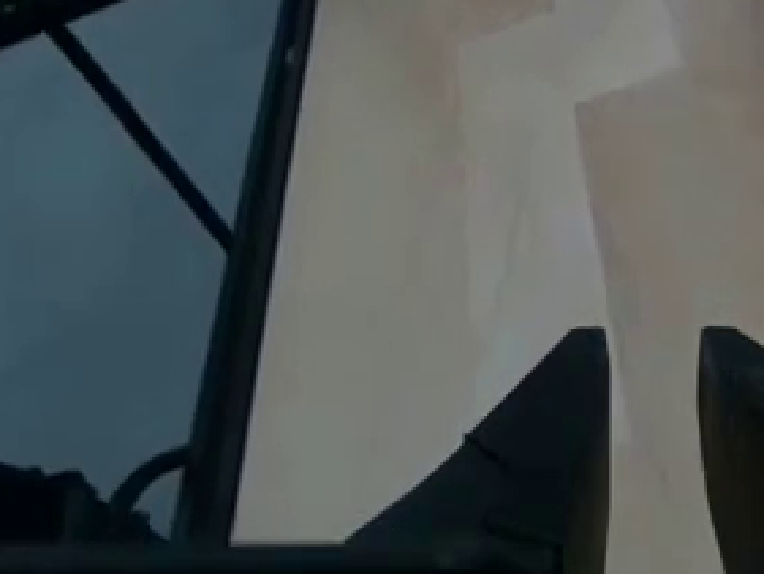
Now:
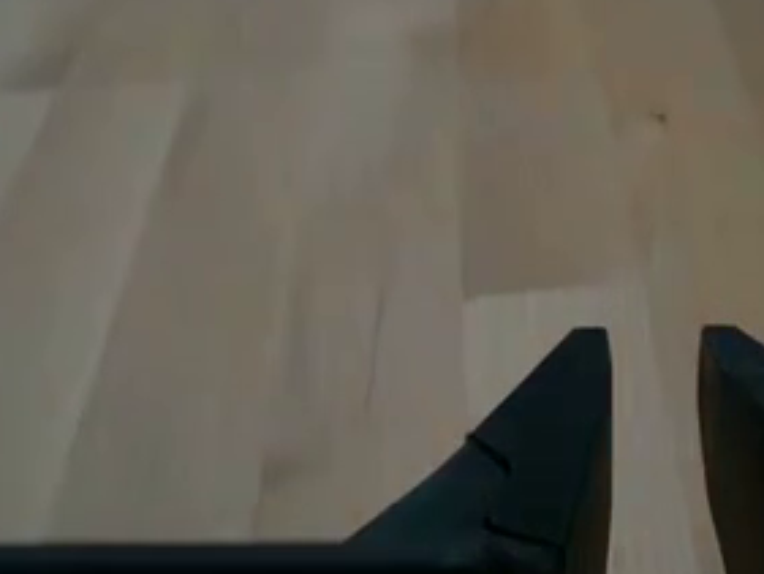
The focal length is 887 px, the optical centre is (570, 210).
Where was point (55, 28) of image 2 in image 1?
out of view
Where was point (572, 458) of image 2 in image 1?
on the gripper
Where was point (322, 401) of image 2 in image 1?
out of view
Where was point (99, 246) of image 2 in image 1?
out of view
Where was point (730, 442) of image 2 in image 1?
on the gripper
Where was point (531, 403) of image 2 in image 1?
on the gripper
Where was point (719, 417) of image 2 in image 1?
on the gripper
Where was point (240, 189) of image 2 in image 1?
out of view
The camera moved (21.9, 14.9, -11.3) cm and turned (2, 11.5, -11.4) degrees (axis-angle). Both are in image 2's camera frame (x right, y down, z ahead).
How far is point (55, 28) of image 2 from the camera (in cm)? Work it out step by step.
Match in image 1: out of view, so can't triangulate
Depth by eye: about 31.0 cm
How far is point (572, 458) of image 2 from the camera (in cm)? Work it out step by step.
Match in image 1: it moves with the camera, so can't triangulate
Depth by eye: about 7.1 cm
